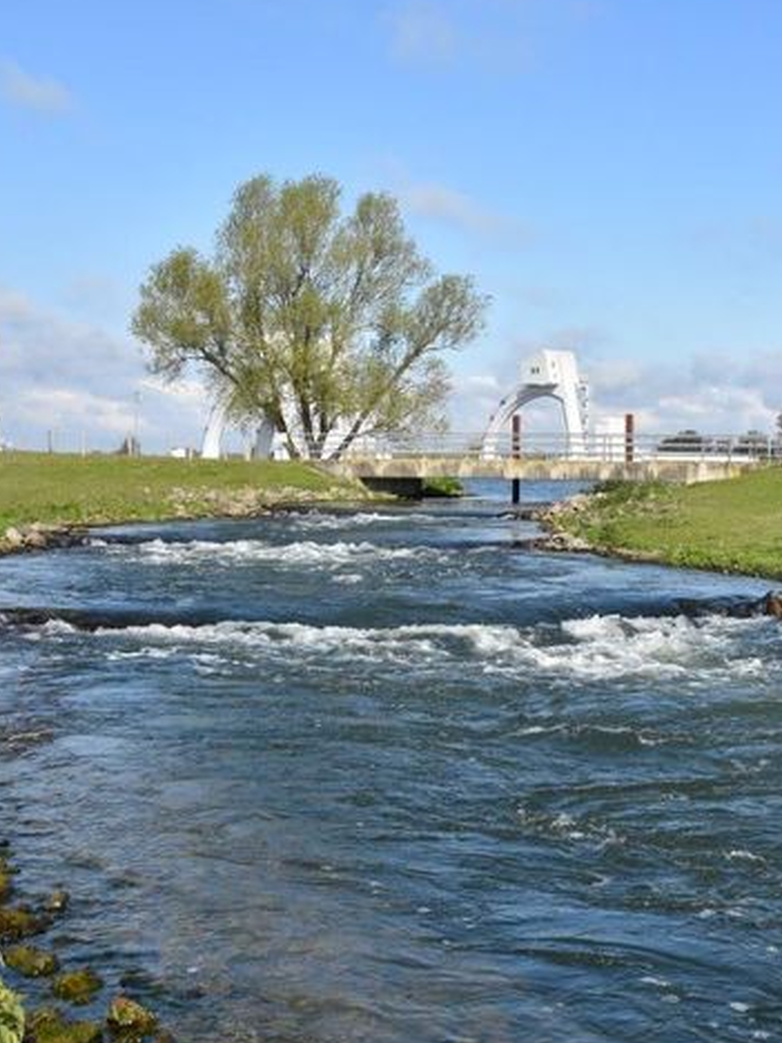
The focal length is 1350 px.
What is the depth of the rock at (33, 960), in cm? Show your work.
Opposite edges: (1, 954), (57, 969)
Real span ≈ 33.3 cm
Span in pixels = √((57 - 1)² + (969 - 954)²) = 58 px
Depth = focal length · real span / span in pixels = 1350 · 33.3 / 58 = 775.1 cm
